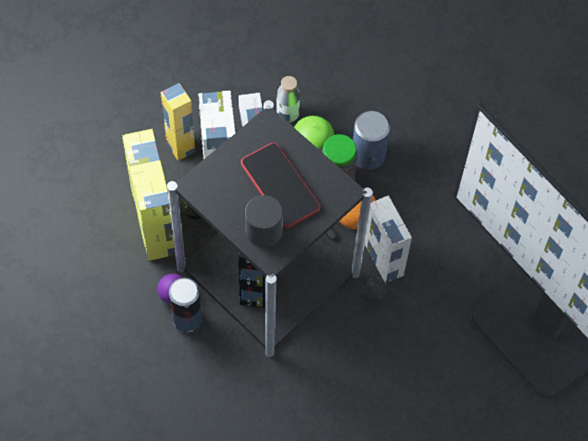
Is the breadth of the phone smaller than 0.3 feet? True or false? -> True.
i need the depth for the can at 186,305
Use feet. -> The camera sees the can at 186,305 at a depth of 8.4 feet.
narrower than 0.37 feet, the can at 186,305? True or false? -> True.
